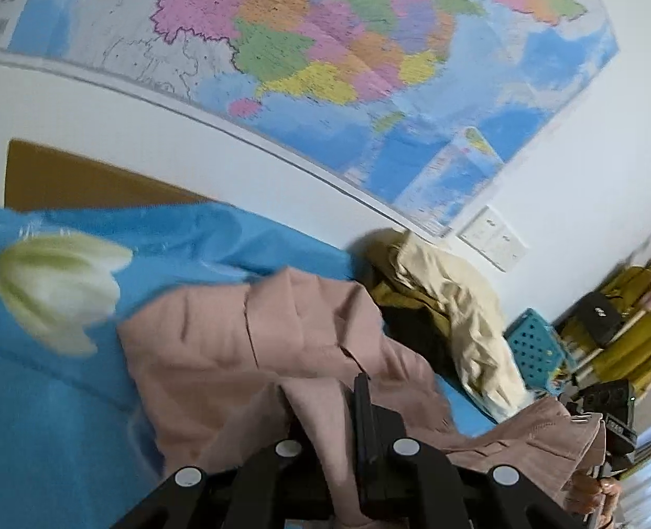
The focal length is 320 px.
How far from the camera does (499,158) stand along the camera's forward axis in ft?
1.646

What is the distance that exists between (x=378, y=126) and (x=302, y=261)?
0.237 metres

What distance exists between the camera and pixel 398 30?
1.113 ft

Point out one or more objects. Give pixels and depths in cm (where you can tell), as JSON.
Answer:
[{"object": "wall map", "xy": [343, 49], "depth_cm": 35.7}, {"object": "teal basket", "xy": [536, 348], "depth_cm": 86.2}, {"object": "blue bedsheet", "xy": [2, 406]}, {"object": "pink coat", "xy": [248, 332], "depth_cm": 31.7}]

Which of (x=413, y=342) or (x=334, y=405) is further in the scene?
(x=413, y=342)

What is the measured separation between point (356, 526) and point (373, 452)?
22 mm

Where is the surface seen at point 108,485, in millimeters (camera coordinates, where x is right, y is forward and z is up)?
(-159, 150, -149)

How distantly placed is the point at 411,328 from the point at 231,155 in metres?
0.388

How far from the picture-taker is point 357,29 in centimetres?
34.0

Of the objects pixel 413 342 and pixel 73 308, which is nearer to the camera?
pixel 73 308

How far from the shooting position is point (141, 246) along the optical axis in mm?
323

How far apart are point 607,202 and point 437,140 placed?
0.655 m

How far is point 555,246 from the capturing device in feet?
2.382

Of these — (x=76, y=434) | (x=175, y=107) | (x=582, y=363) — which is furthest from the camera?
(x=582, y=363)

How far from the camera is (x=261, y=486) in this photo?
0.200 feet

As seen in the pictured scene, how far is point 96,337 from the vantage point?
0.220 metres

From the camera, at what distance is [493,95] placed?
1.368 ft

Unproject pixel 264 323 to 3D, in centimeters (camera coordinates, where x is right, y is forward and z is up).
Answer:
(-6.5, 33.7, -6.1)
